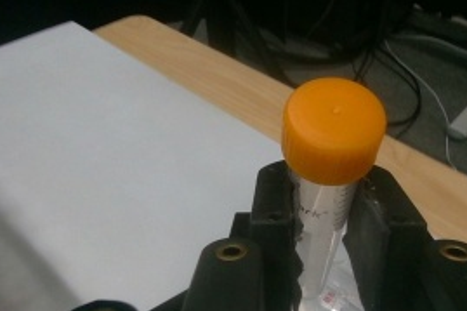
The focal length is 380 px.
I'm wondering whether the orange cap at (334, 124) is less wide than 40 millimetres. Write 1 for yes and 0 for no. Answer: 1
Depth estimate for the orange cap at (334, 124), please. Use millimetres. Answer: Its depth is about 60 millimetres.
